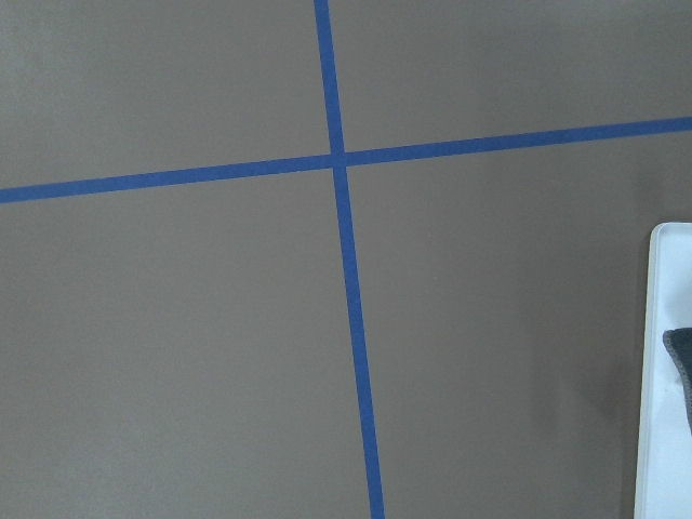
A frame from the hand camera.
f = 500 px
The point at x=356, y=134 sits 36.1 centimeters from the camera.
From where the picture was taken, the point at x=343, y=252 is about 36.3 centimeters away.
The point at x=0, y=226 lies at roughly 35.5 centimeters from the camera.
The distance from the point at x=356, y=134 to the point at x=343, y=252 is 8.5 centimeters.
From the lens, the point at x=349, y=464 is about 36.7 centimeters away.
The point at x=273, y=182 lies at roughly 36.0 centimeters from the camera.
The point at x=273, y=182 lies at a distance from the point at x=0, y=226 of about 19.5 centimeters.
